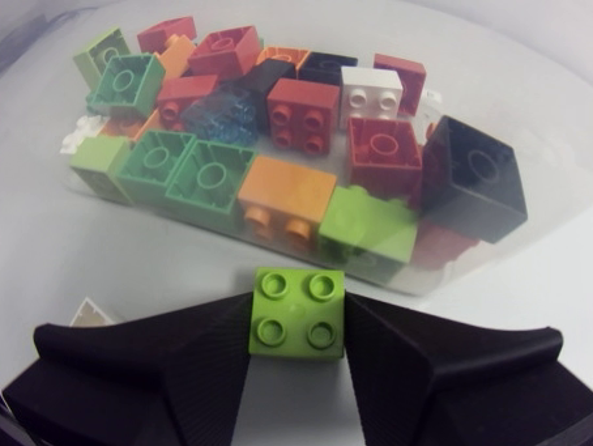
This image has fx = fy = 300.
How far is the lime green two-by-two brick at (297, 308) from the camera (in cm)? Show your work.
True size ≈ 3.1 cm
Endpoints: (295, 359), (299, 268)
Apparent size = √((299 - 295)² + (359 - 268)²) = 91 px
Distance from the camera = focal length × true size / apparent size = 300 × 3.1 / 91 = 10.2 cm
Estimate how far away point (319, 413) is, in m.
0.094
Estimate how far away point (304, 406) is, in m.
0.095
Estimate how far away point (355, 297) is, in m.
0.090
